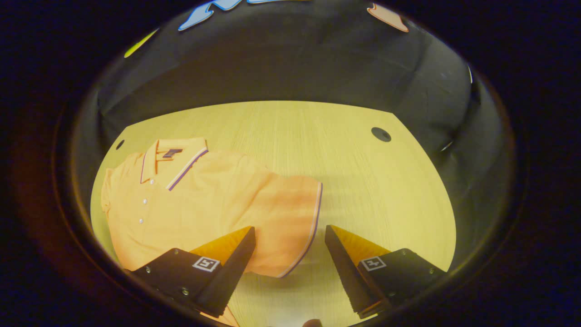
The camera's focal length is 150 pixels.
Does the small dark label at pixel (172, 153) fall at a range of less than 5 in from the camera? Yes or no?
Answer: No.
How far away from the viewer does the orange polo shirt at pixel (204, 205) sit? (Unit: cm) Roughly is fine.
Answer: Approximately 16 cm.
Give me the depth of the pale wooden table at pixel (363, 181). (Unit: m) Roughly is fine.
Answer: Around 0.19 m.
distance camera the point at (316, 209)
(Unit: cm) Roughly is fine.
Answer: Estimated at 16 cm.
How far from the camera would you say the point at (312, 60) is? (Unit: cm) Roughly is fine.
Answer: The depth is 25 cm.
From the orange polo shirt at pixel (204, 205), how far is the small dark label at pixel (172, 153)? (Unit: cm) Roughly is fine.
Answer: ~15 cm
